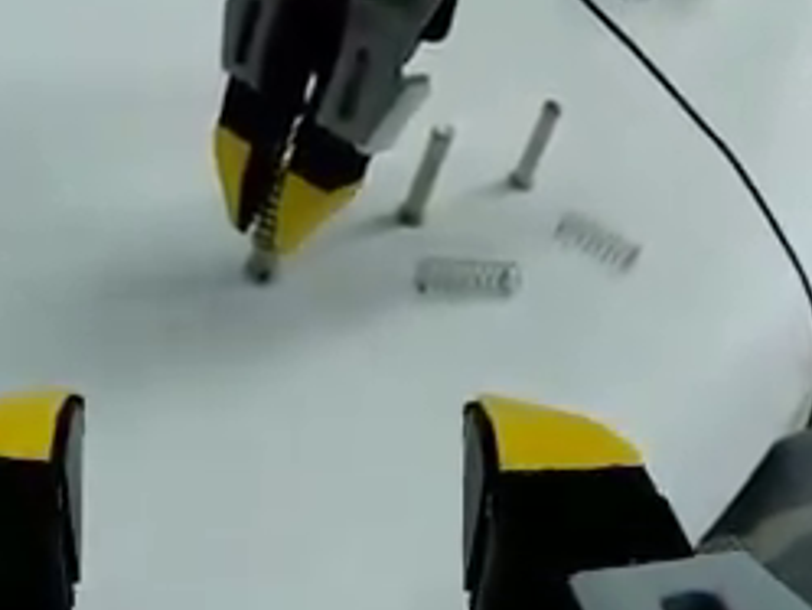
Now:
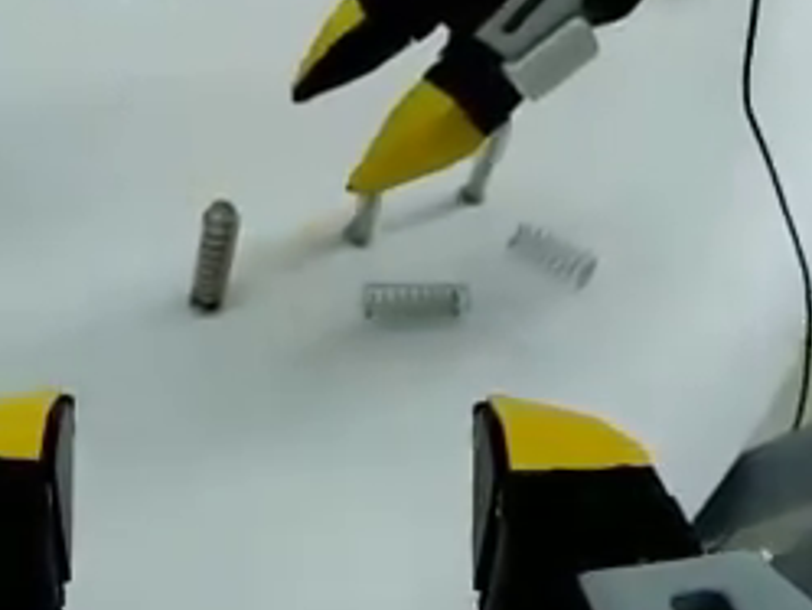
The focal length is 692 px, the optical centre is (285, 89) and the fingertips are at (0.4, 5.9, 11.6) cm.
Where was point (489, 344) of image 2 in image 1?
[535, 322]
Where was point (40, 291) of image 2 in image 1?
[79, 265]
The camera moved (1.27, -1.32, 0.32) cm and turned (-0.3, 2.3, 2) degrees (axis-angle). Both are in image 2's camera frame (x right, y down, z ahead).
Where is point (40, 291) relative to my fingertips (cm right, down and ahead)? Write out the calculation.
In image 1: (79, 265)
Lens distortion: too large to triangulate
Depth ≈ 28.8 cm
Right of the camera ≈ -11.0 cm
Down from the camera ≈ 9.1 cm
From the fingertips = (right, down, depth) - fingertips = (-11.0, 9.1, 28.8) - (0.4, 5.9, 11.6) = (-11.4, 3.2, 17.2) cm
Would the fingertips close on that exact spot? no
